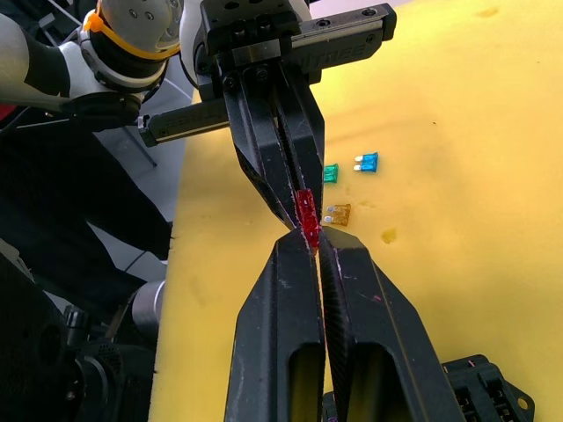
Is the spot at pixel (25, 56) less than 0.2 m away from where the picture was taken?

No.

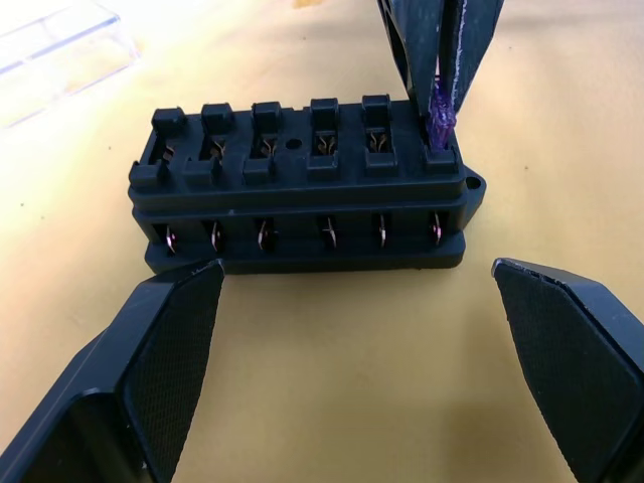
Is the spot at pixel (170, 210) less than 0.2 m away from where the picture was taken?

Yes.

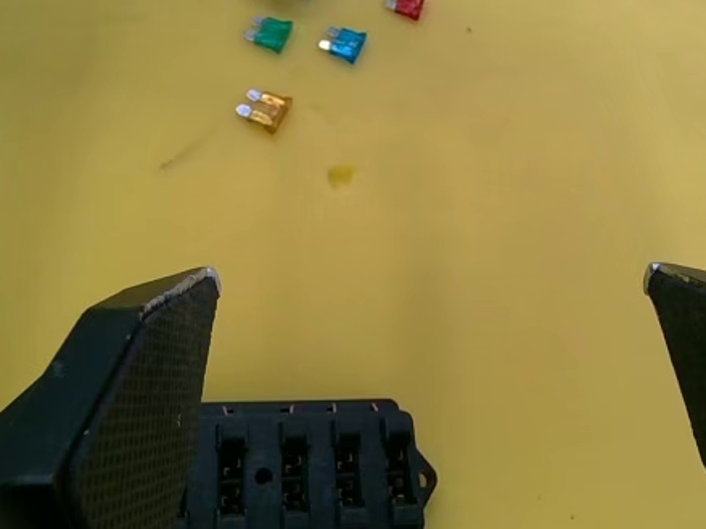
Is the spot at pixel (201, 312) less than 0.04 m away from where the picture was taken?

No.

